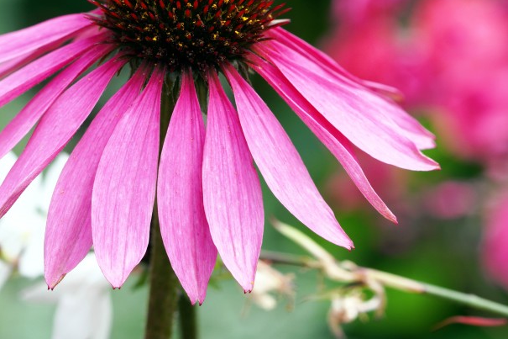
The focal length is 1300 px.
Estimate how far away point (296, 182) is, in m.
0.216
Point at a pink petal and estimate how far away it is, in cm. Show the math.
Position in the image: (185, 195)
Edge pixels: (184, 74), (192, 303)
Size in pixels = sqrt((192 - 184)**2 + (303 - 74)**2) = 229 px
Real size ~ 3.7 cm
Distance from the camera = focal length * real size / size in pixels = 1300 * 3.7 / 229 = 21.0 cm
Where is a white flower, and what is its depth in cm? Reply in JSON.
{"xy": [28, 261], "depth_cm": 23.9}
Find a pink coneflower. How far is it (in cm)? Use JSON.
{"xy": [172, 62], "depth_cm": 23.7}
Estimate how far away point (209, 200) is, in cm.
20.9
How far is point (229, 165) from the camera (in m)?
0.216
